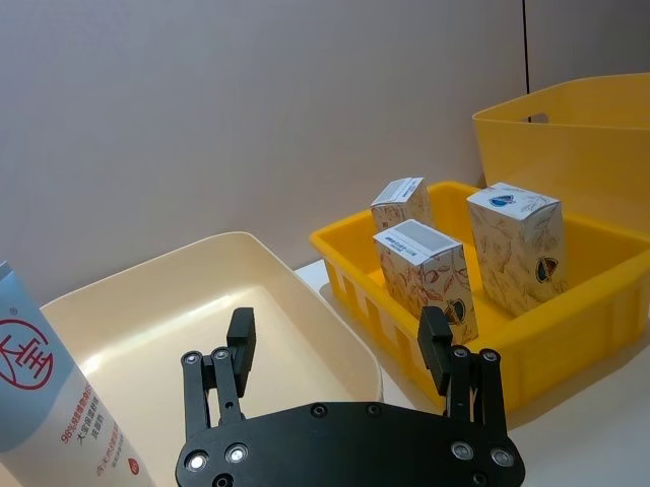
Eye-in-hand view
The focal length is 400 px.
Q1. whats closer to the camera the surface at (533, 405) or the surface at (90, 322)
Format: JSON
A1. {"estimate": "surface at (533, 405)"}

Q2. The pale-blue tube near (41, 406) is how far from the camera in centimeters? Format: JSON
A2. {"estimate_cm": 18.9}

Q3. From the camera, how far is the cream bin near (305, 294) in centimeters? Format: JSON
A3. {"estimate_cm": 31.3}

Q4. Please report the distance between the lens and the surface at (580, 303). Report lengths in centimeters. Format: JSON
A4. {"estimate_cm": 22.6}

